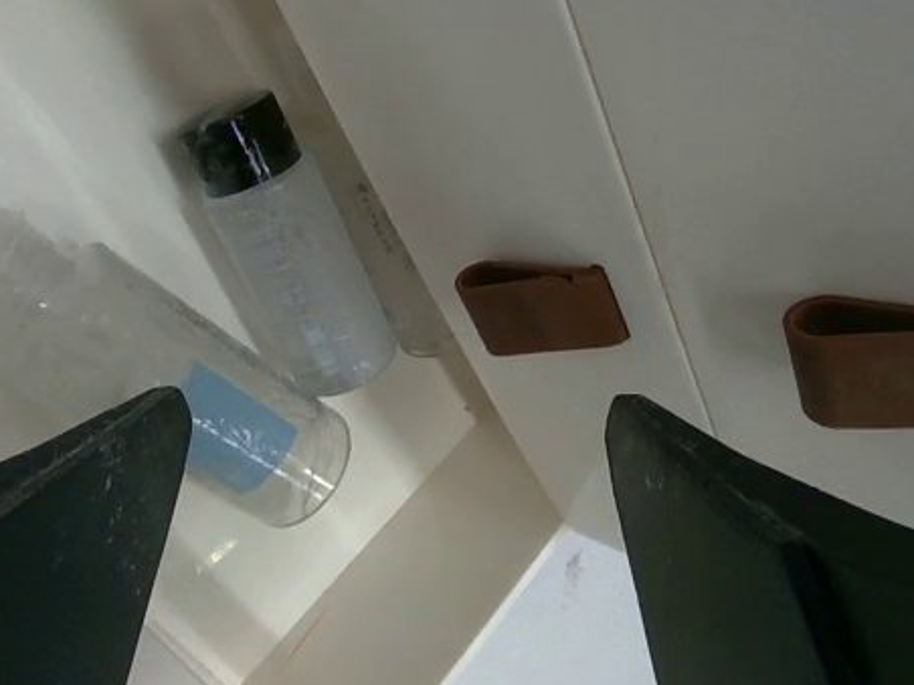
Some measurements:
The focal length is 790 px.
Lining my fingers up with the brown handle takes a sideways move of thirty-one millimetres to the right.
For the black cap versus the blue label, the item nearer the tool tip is the blue label.
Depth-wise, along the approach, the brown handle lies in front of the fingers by thirty-two millimetres.
